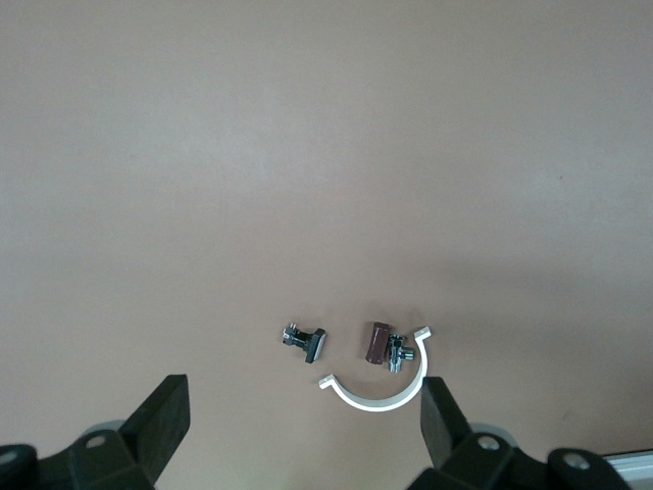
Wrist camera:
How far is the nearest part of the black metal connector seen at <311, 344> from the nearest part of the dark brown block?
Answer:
Approx. 7.0 centimeters
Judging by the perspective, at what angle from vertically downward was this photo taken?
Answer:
Approx. 8°
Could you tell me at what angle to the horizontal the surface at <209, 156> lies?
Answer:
Approx. 0°
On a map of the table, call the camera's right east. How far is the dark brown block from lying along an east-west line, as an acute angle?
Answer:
Approx. 76°
